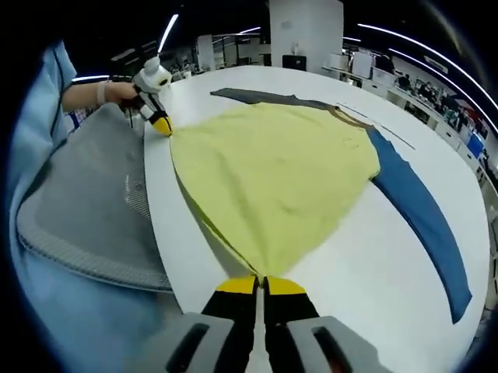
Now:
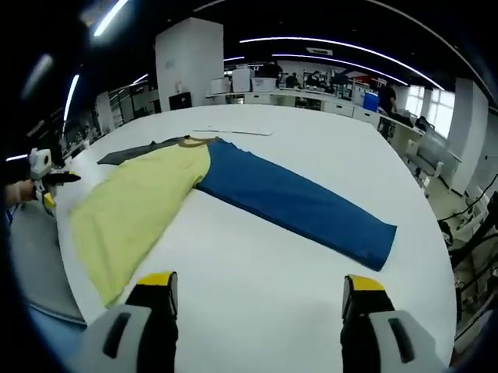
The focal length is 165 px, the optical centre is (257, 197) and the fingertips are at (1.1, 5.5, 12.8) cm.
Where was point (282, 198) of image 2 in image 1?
[436, 235]
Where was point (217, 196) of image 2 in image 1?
[396, 205]
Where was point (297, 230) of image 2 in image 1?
[440, 273]
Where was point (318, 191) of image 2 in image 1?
[452, 241]
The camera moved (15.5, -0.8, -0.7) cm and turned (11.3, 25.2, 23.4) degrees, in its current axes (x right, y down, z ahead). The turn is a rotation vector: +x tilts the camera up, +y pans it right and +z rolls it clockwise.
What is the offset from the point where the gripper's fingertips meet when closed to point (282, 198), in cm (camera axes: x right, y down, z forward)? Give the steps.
In image 1: (436, 235)
Lens distortion: too large to triangulate
Depth by eye: about 22.4 cm
Right of the camera = (x - centre x) * depth / focal length = (282 - 257) * 22.4 / 165 = 3.4 cm
Down from the camera = (y - centre y) * depth / focal length = (198 - 197) * 22.4 / 165 = 0.1 cm
Offset = (right, down, depth) - fingertips = (3.4, 0.1, 22.4) - (1.1, 5.5, 12.8) = (2.3, -5.4, 9.6) cm
Between the fingers? no
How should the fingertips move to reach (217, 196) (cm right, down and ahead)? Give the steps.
In image 1: (396, 205)
Lens distortion: too large to triangulate
Depth by eye: about 23.5 cm
Right of the camera = (x - centre x) * depth / focal length = (217 - 257) * 23.5 / 165 = -5.7 cm
Down from the camera = (y - centre y) * depth / focal length = (196 - 197) * 23.5 / 165 = -0.1 cm
Offset = (right, down, depth) - fingertips = (-5.7, -0.1, 23.5) - (1.1, 5.5, 12.8) = (-6.8, -5.6, 10.7) cm
Between the fingers? no
